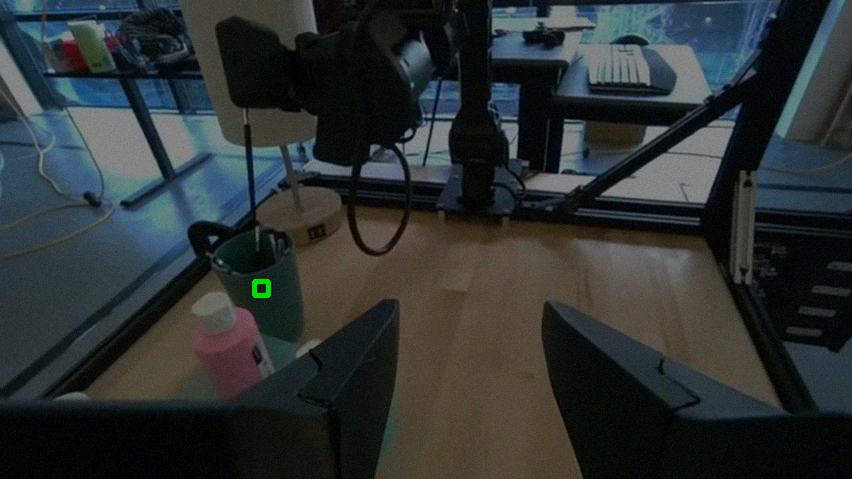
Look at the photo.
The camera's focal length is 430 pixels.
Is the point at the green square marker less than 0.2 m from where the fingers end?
no

